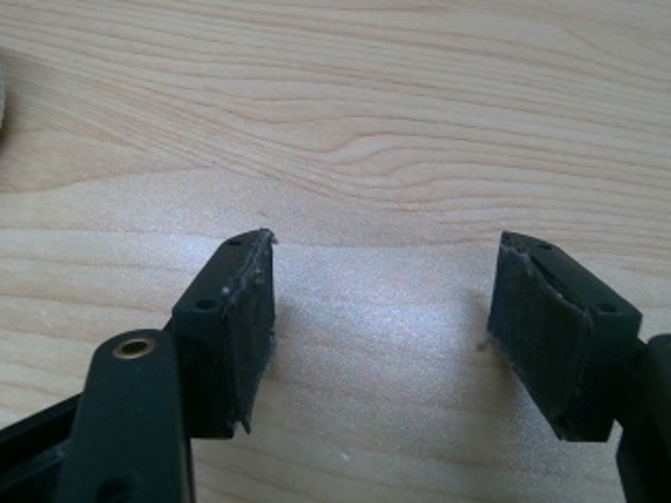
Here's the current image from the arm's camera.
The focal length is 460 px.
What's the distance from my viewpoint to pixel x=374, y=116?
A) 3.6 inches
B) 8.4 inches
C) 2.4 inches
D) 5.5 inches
D
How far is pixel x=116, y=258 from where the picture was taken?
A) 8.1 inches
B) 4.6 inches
B
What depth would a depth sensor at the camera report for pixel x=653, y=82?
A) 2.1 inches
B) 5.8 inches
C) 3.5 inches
B
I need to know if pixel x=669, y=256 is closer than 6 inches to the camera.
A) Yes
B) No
A
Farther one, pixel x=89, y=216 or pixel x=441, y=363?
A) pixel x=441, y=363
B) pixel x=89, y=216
B
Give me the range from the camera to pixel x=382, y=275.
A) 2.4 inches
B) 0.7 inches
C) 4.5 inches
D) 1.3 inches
C
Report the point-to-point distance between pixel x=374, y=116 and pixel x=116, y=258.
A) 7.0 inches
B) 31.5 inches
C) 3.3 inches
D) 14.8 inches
C
